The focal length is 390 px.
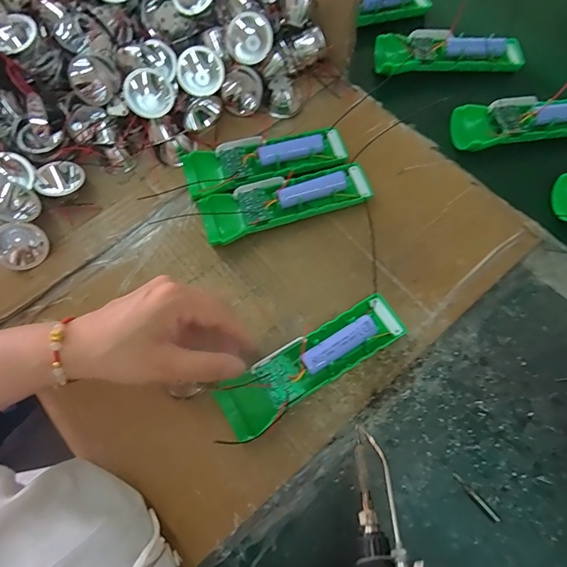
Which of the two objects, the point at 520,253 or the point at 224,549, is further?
the point at 520,253

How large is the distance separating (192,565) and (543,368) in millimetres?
312

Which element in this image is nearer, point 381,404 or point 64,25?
point 381,404

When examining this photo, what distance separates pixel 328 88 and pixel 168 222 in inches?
8.88

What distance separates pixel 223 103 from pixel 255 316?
0.721 feet

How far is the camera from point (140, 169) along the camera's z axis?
402 mm

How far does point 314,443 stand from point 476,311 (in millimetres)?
179

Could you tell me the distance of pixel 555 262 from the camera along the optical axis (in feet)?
1.128

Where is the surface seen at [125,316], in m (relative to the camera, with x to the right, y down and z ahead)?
(-0.103, 0.021, 0.254)

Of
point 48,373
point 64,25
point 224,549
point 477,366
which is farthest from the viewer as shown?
point 64,25

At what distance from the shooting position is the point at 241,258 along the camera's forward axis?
0.370 meters

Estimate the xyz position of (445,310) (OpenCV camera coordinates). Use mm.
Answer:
(140, 23, 336)

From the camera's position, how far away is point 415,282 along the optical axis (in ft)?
1.146

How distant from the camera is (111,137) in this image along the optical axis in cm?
38.1

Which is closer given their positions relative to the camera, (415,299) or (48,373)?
(48,373)

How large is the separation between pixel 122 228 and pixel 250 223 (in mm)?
129

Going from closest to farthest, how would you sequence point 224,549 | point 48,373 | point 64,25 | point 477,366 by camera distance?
point 48,373, point 224,549, point 477,366, point 64,25

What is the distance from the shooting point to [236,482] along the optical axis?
0.307 m

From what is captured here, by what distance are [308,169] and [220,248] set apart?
11.5cm

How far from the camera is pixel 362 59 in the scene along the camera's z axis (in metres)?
0.474

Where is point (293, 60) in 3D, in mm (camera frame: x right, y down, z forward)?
(11, -232, 407)

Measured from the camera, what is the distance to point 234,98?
394mm

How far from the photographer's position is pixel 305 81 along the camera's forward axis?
0.428 metres
